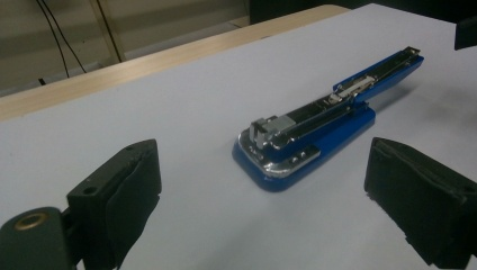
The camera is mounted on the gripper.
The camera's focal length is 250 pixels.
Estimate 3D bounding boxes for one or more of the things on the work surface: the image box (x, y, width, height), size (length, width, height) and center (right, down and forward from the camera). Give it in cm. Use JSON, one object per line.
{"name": "blue stapler", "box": [233, 47, 191, 144], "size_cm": [21.1, 5.0, 3.9], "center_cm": [9.6, -2.2, 21.3]}

